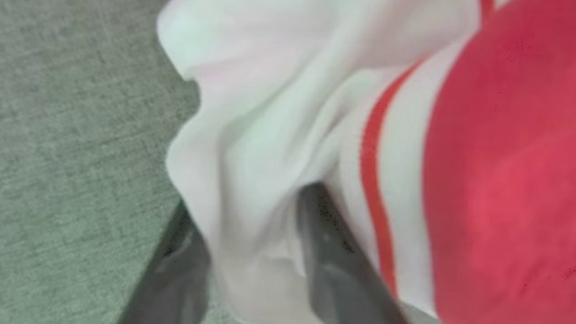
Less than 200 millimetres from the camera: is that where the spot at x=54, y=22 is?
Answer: yes
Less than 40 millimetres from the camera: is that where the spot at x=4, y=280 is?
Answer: no
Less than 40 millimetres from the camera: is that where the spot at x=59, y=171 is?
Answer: no
